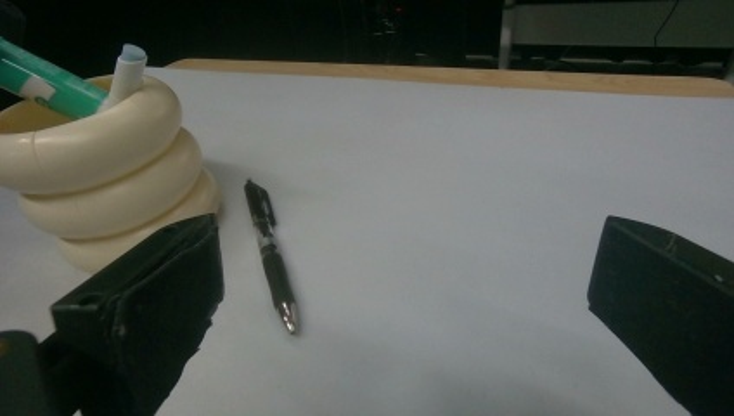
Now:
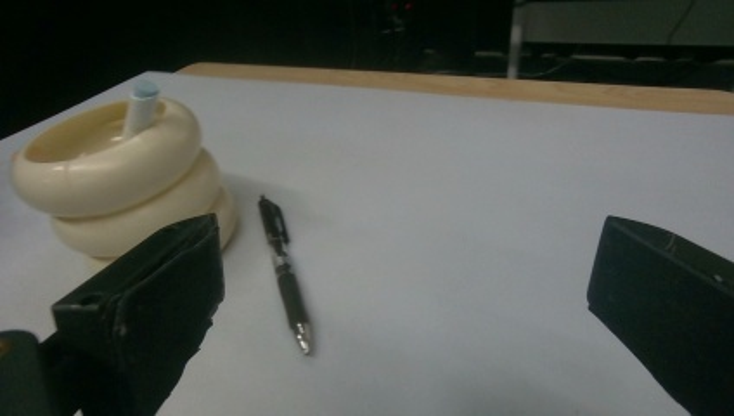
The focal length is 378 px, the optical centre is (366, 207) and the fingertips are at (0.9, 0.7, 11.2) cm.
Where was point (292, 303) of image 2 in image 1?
[278, 283]
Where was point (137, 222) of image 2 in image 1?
[112, 201]
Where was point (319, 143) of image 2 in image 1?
[307, 129]
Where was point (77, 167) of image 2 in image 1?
[44, 139]
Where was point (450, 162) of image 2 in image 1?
[442, 146]
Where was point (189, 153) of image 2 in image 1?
[168, 130]
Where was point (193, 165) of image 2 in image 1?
[172, 143]
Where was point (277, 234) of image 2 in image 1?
[263, 216]
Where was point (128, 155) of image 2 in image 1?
[102, 128]
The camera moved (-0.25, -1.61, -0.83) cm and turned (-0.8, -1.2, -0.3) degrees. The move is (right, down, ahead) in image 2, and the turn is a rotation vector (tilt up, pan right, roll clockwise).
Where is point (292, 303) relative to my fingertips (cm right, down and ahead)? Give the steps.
Match in image 1: (278, 283)
Lens distortion: small
With the camera's turn undone = (278, 283) rotated by (0.8, 1.2, 0.3) degrees = (286, 277)
Disparity in y = 277 − 303 = -26 px
Pixels from centre = 277 − 207 = 70 px
Depth = (focal length × move down − pixels from centre × move ahead) / disparity = (378 × (-1.61) − 70 × (-0.83)) / (-26) = (-608.58 − (-58.1)) / (-26) = -550.48 / (-26) = 21.2 cm
Right of the camera = (x − centre x) × depth / focal length = (292 − 366) × 21.2 / 378 = -4.2 cm
Down from the camera = (y − centre y) × depth / focal length = (303 − 207) × 21.2 / 378 = 5.4 cm
Offset = (right, down, depth) − fingertips = (-4.2, 5.4, 21.2) − (0.9, 0.7, 11.2) = (-5.1, 4.7, 10.0) cm
Between the fingers? no
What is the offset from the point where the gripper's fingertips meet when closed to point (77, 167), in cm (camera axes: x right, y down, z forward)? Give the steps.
Match in image 1: (44, 139)
Lens distortion: small
With the camera's turn undone = (44, 139) rotated by (0.8, 1.2, 0.3) degrees = (57, 133)
Disparity in y = 133 − 167 = -34 px
Pixels from centre = 133 − 207 = -74 px
Depth = (focal length × move down − pixels from centre × move ahead) / disparity = (378 × (-1.61) − (-74) × (-0.83)) / (-34) = (-608.58 − 61.42) / (-34) = -670 / (-34) = 19.7 cm
Right of the camera ≈ -15.3 cm
Down from the camera ≈ -2.1 cm
Offset = (right, down, depth) − fingertips = (-15.3, -2.1, 19.7) − (0.9, 0.7, 11.2) = (-16.2, -2.8, 8.5) cm
Between the fingers? no
